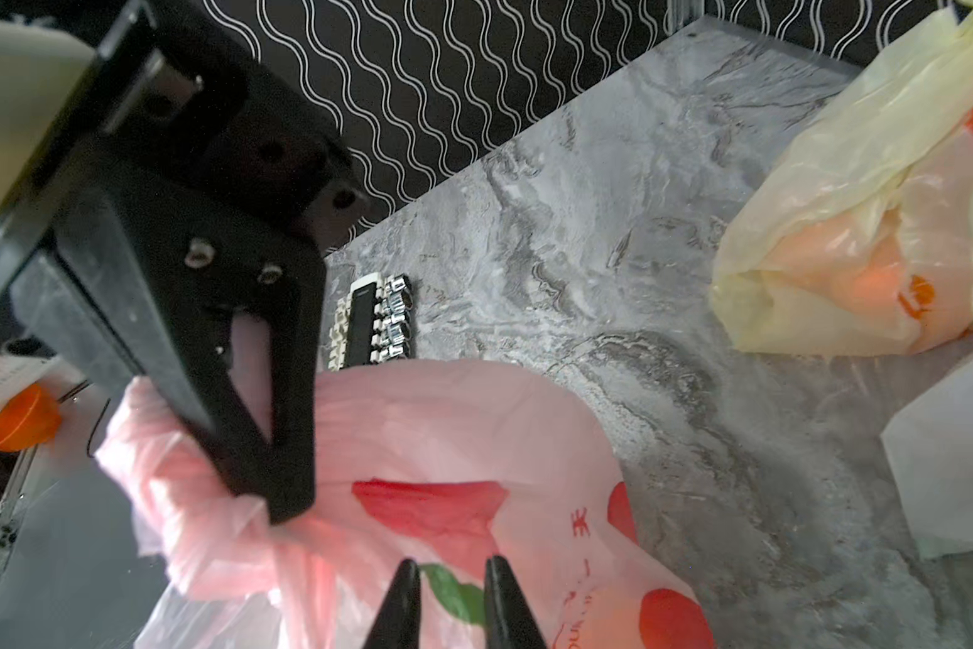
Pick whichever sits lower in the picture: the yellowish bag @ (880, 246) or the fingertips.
The fingertips

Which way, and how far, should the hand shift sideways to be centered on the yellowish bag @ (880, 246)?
Right by 266 millimetres

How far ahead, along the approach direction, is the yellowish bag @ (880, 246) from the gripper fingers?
Approximately 201 millimetres

